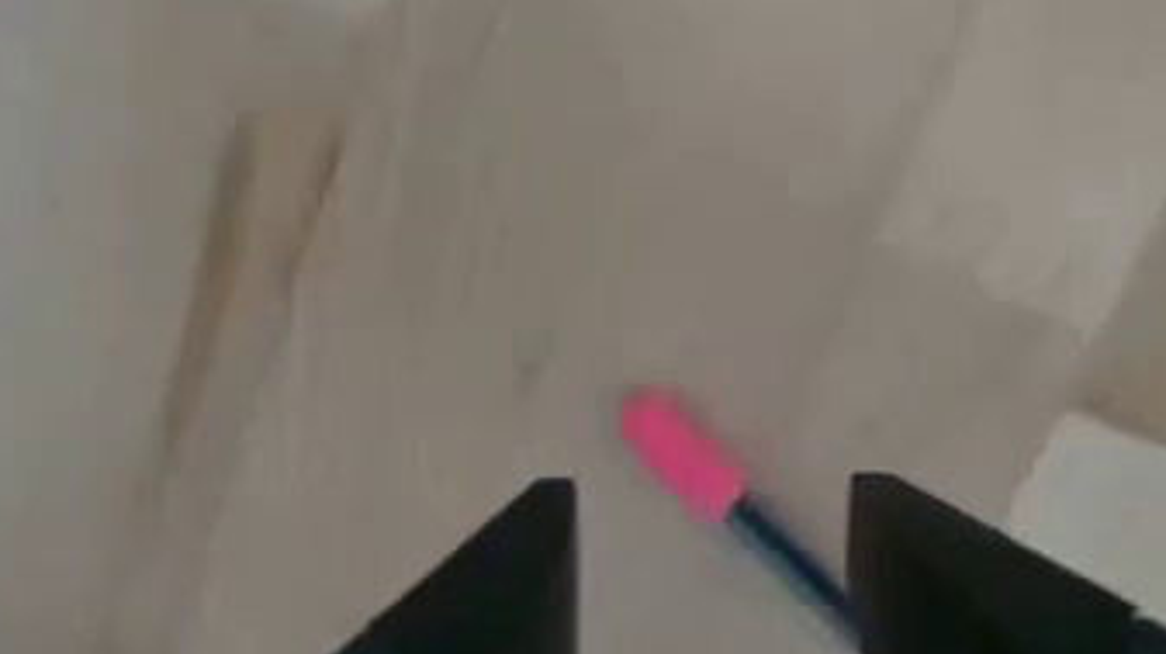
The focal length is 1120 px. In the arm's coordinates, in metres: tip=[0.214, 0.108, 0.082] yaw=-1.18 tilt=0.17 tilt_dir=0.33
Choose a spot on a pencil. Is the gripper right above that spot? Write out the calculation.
Pencil: pixel (735, 513)
Going straight down, the gripper lands at: (674, 338)
Gap right in the picture ≈ 0.011 m
Gap up in the picture ≈ -0.033 m
Picture right, in the arm's axes = (cos(yaw), sin(yaw)) = (cos(-1.18), sin(-1.18)) = (0.381, -0.925)
Picture up, in the arm's axes = (-sin(yaw), cos(yaw)) = (0.925, 0.381)
Move = gap right · picture right + gap up · picture up = 0.011 · (0.381, -0.925) + (-0.033) · (0.925, 0.381) = (-0.026, -0.023) m
Goal = tip + move = (0.214, 0.108) + (-0.026, -0.023) = (0.188, 0.085) m
Length of the move = √((-0.026)² + (-0.023)²) = 0.035 m
Lined up (within 0.02 m)? 0.035 ≥ 0.02, so no
